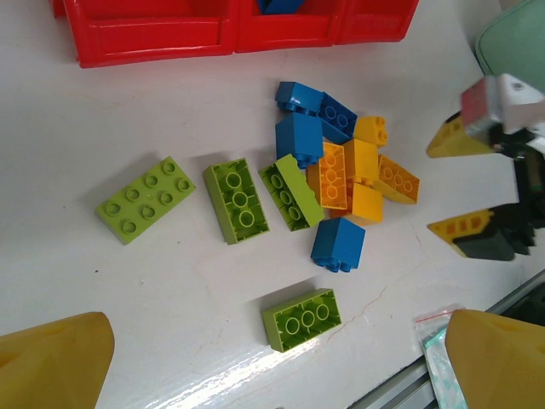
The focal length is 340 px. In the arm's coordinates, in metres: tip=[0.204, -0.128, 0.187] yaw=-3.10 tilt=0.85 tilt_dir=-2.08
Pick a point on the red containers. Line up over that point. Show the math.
Red containers: at (154, 38)
Spot straight below the gripper: (155, 305)
Offset right in the image ~ -0.022 m
Offset up in the image ~ 0.183 m
Image right, in the arm's axes = (cos(yaw), sin(yaw)) = (cos(-3.10), sin(-3.10)) = (-0.999, -0.042)
Image up, in the arm's axes = (-sin(yaw), cos(yaw)) = (0.042, -0.999)
Move = offset right * image right + offset up * image up = -0.022 * (-0.999, -0.042) + 0.183 * (0.042, -0.999) = (0.030, -0.182) m
Target = tip + move = (0.204, -0.128) + (0.030, -0.182) = (0.234, -0.310) m
Length of the move = sqrt(0.030**2 + (-0.182)**2) = 0.184 m
Lined up already (within 0.02 m)? 0.184 >= 0.02, so no
